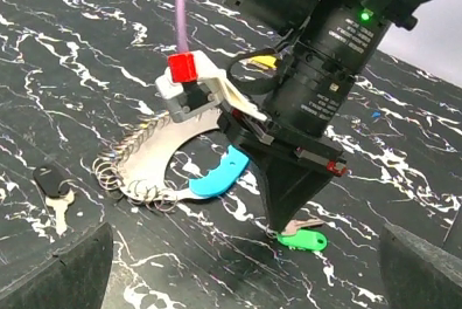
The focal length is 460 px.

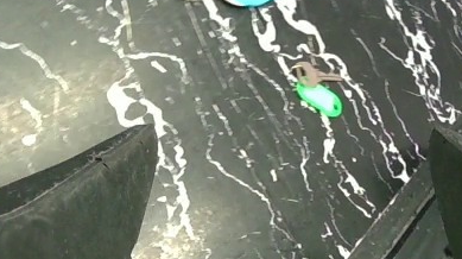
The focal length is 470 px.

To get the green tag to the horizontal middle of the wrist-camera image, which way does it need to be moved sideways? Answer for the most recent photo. left
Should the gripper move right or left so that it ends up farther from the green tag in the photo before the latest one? left
